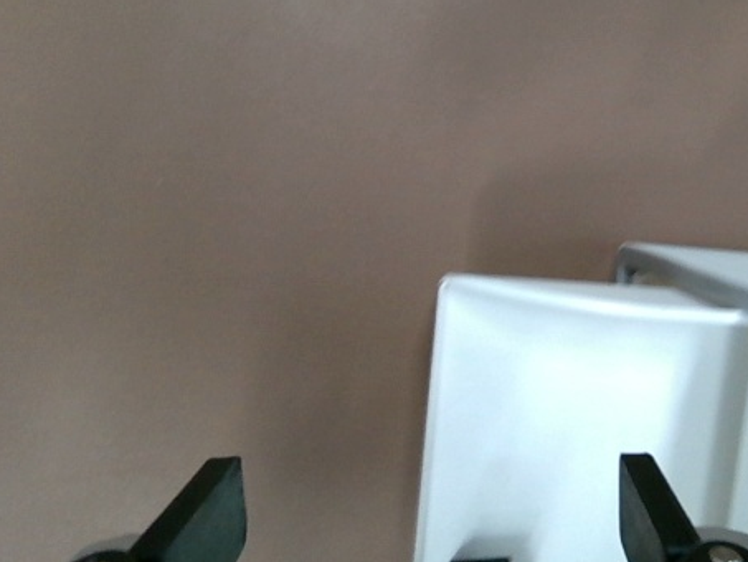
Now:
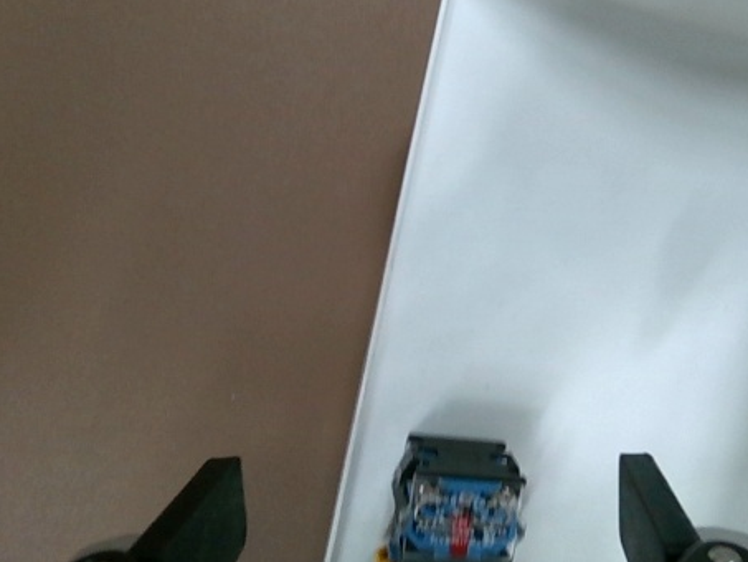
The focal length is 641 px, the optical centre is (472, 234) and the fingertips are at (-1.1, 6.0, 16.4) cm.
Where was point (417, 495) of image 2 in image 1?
out of view
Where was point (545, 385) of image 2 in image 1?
[532, 518]
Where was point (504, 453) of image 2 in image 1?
out of view
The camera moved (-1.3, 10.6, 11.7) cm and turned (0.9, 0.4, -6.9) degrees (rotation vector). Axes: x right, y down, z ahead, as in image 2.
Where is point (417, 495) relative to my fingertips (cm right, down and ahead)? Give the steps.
Same point in image 1: out of view, so can't triangulate
Depth ≈ 17.1 cm
Right of the camera = (x − centre x) × depth / focal length = (417 − 472) × 17.1 / 641 = -1.5 cm
Down from the camera = (y − centre y) × depth / focal length = (495 − 234) × 17.1 / 641 = 7.0 cm
From the fingertips = (right, down, depth) − fingertips = (-1.5, 7.0, 17.1) − (-1.1, 6.0, 16.4) = (-0.4, 1.0, 0.7) cm
Between the fingers? maybe
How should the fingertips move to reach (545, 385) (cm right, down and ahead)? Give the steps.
Same point in image 1: (532, 518)
Lens distortion: small
With the camera's turn undone = (532, 518) rotated by (-0.9, -0.4, 6.9) degrees = (493, 535)
Disparity in y = 535 − 385 = 150 px
Pixels from centre = 535 − 234 = 301 px
Depth = (focal length × move down − pixels from centre × move ahead) / disparity = (641 × 10.6 − 301 × 11.7) / 150 = (6794.6 − 3521.7) / 150 = 3272.9 / 150 = 21.8 cm
Right of the camera = (x − centre x) × depth / focal length = (545 − 472) × 21.8 / 641 = 2.5 cm
Down from the camera = (y − centre y) × depth / focal length = (385 − 234) × 21.8 / 641 = 5.1 cm
From the fingertips = (right, down, depth) − fingertips = (2.5, 5.1, 21.8) − (-1.1, 6.0, 16.4) = (3.6, -0.9, 5.4) cm
Between the fingers? no
